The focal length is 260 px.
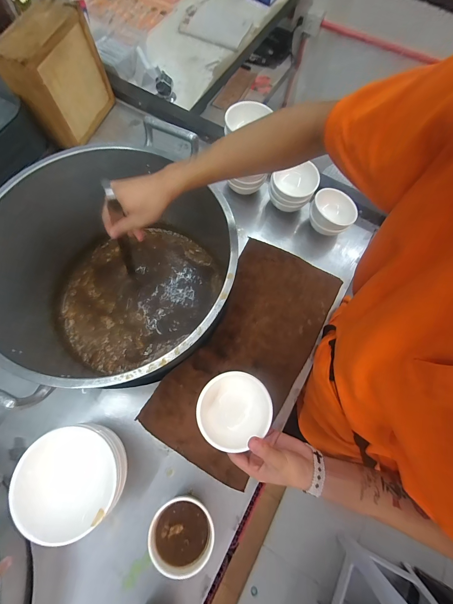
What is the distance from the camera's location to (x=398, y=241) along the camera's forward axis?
0.28 m

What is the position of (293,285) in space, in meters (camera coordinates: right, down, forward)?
(0.150, -0.036, 0.586)

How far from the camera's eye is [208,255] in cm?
78.1

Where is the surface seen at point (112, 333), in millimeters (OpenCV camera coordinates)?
(-310, 85, 714)

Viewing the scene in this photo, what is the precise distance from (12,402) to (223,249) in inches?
22.73

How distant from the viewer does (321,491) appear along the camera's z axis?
353 millimetres

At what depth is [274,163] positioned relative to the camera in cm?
38.3

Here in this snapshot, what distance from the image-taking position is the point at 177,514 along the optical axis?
0.42 metres

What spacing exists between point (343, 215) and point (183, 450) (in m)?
0.60

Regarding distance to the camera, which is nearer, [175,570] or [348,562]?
[175,570]

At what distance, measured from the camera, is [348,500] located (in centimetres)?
35.3

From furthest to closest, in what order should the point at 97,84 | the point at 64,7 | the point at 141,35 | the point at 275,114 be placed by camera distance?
the point at 141,35
the point at 97,84
the point at 64,7
the point at 275,114

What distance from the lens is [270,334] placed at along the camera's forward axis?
0.55m

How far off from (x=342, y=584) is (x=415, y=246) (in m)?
1.49

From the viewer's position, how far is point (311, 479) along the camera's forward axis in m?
0.36

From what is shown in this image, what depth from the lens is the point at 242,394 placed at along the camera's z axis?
399 millimetres

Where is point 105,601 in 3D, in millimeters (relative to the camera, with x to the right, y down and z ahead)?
(-195, 482, 422)

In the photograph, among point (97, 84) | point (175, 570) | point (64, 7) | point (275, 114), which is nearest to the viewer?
point (275, 114)

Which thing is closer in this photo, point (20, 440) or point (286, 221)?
point (20, 440)

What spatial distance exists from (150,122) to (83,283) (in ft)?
1.54

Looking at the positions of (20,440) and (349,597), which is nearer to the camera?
(20,440)

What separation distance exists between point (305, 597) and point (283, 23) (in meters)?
2.70

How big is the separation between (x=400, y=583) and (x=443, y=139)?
5.487ft
